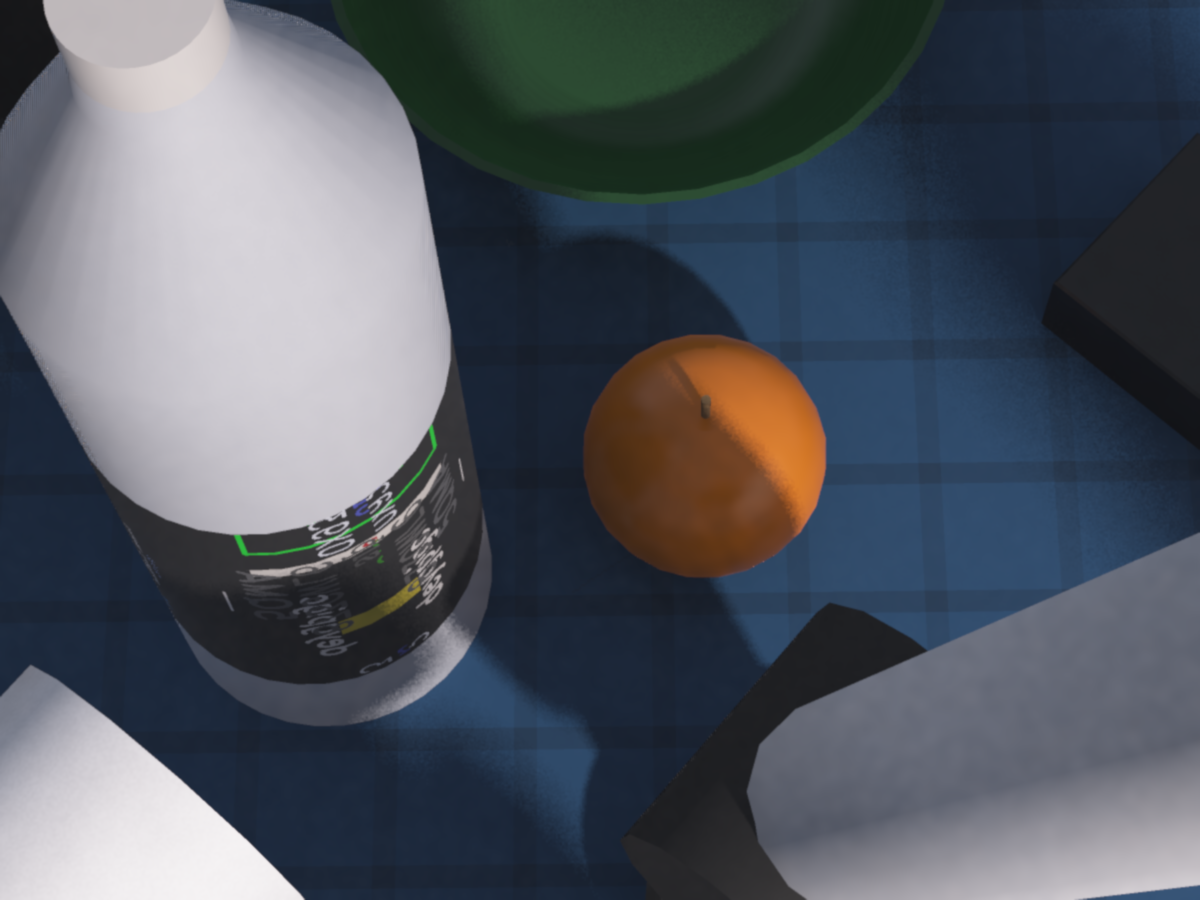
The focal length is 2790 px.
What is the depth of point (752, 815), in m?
0.59
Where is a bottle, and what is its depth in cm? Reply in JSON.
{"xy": [252, 344], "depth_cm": 53.2}
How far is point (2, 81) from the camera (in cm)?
67.4
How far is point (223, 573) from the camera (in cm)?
63.8
